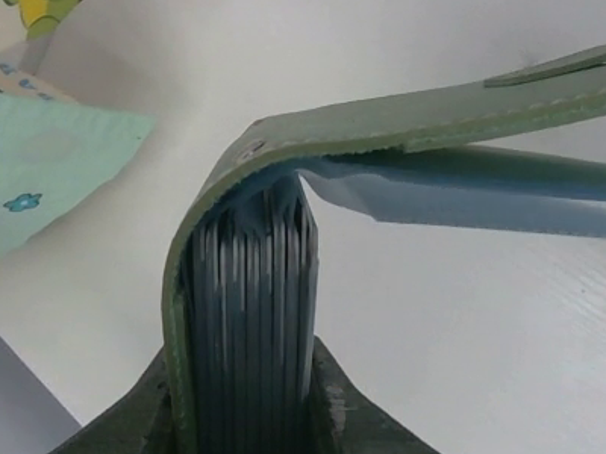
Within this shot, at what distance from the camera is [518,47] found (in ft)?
1.218

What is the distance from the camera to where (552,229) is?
0.336ft

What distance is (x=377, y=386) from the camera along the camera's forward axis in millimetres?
428

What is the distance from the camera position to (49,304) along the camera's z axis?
580 millimetres

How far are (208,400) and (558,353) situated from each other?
0.318 m

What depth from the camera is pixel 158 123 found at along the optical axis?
50.0 cm

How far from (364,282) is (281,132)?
1.100 ft

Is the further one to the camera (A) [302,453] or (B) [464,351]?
(B) [464,351]

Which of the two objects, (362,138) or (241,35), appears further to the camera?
(241,35)

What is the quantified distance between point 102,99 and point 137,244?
4.79 inches

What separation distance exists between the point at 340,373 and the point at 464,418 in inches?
12.36

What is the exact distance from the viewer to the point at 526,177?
93 mm

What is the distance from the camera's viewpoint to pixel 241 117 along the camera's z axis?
46.3 cm

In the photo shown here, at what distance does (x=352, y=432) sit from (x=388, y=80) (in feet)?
1.124

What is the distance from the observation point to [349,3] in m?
0.417

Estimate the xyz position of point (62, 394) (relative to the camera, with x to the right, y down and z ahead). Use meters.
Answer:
(-0.221, 0.154, 0.581)

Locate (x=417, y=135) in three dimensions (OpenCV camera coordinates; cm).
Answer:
(1.5, -1.2, 8.7)

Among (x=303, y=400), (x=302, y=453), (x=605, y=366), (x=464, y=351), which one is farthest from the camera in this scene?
(x=464, y=351)

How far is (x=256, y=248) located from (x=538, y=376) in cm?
32.7

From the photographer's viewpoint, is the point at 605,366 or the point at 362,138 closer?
the point at 362,138

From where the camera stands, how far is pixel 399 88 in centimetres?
40.6

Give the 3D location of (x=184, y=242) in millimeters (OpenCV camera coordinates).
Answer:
(-16, 2, 89)

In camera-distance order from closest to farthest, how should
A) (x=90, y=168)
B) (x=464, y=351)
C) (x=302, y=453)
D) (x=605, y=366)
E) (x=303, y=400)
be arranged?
(x=302, y=453), (x=303, y=400), (x=605, y=366), (x=464, y=351), (x=90, y=168)
